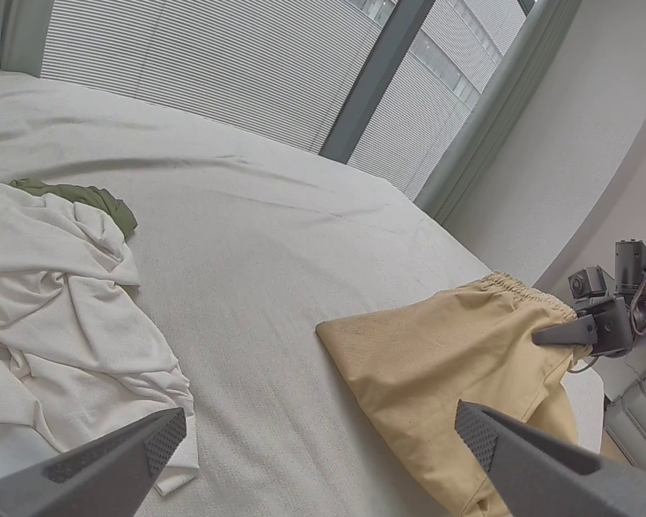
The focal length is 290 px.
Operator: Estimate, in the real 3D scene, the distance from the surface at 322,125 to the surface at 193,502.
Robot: 1524 mm
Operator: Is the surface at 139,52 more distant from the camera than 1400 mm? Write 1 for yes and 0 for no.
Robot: 0
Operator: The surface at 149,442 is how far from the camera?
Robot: 65 mm
